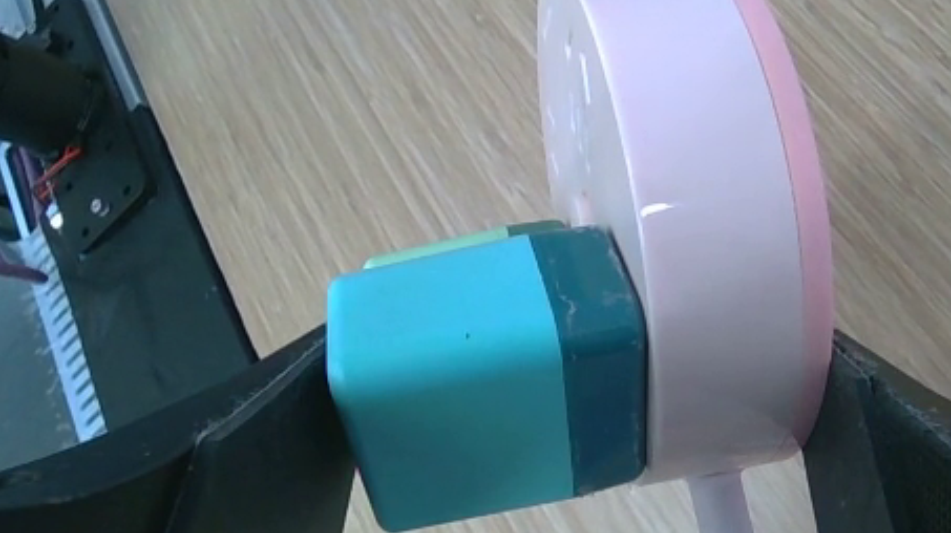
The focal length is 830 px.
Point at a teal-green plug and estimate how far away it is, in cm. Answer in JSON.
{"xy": [485, 361], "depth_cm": 11.1}
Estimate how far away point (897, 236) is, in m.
0.32
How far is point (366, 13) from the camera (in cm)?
46.1
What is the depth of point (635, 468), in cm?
12.4
